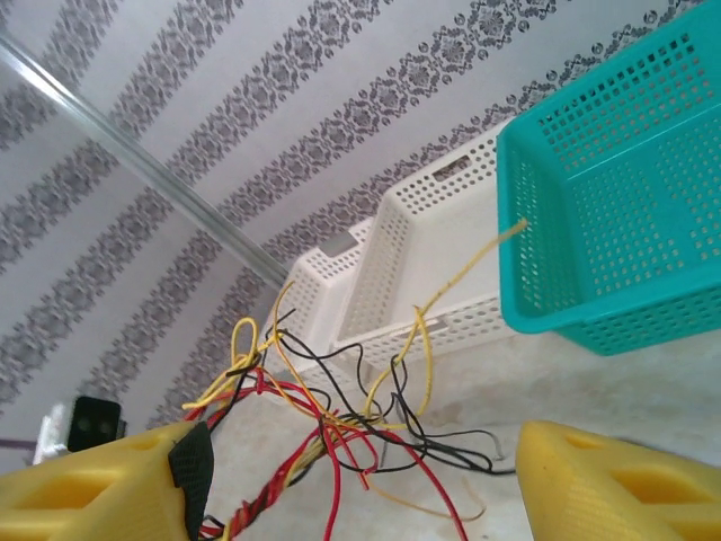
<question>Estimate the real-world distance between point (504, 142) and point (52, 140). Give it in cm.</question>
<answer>80</answer>
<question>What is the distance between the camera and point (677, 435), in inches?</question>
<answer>12</answer>
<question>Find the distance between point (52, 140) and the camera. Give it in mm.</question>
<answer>817</answer>
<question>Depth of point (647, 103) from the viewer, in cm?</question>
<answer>50</answer>
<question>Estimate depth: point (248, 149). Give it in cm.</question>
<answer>84</answer>
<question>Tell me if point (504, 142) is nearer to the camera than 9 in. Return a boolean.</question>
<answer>false</answer>
